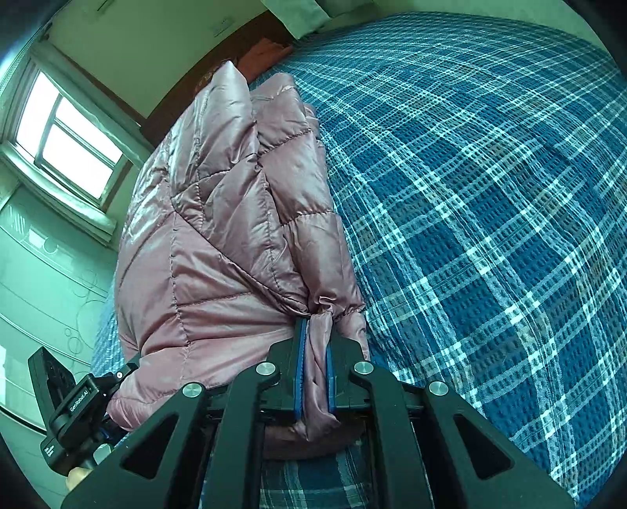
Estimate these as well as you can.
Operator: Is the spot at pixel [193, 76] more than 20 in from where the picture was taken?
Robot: Yes
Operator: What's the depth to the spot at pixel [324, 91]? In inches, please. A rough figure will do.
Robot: 12 in
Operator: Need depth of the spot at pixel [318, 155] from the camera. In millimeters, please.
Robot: 137 mm
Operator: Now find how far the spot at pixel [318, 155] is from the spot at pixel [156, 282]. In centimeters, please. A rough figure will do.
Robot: 12 cm
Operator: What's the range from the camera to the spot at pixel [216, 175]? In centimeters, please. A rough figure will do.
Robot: 13 cm
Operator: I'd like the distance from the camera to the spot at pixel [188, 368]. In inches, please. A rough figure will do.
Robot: 4 in
